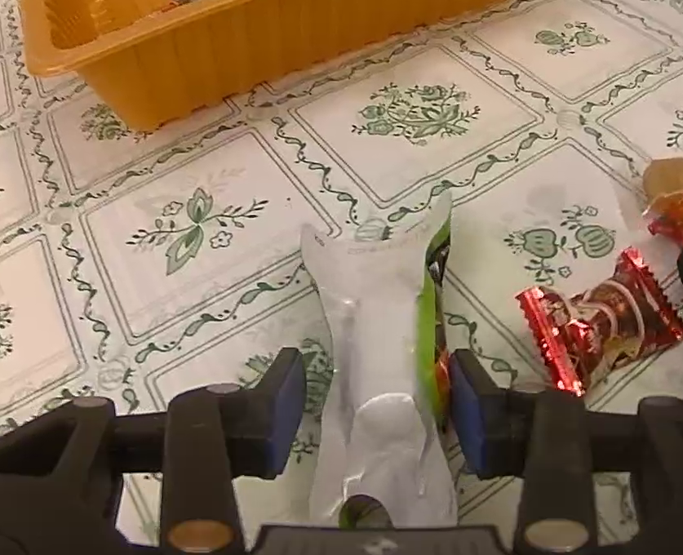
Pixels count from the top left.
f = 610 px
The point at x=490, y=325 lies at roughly 19 centimetres from the camera.
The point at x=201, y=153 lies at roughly 25 centimetres from the camera.
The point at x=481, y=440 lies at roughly 10 centimetres from the camera.
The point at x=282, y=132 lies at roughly 25 centimetres from the camera.
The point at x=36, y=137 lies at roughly 27 centimetres from the camera.
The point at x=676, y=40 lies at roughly 27 centimetres from the camera.
